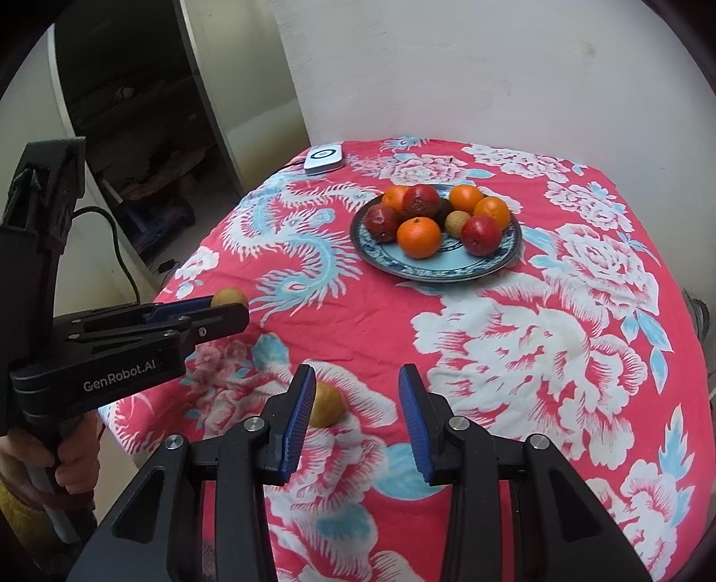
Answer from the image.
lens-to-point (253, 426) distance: 74 mm
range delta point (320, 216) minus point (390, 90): -67 mm
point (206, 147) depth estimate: 2275 mm
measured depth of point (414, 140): 401 mm
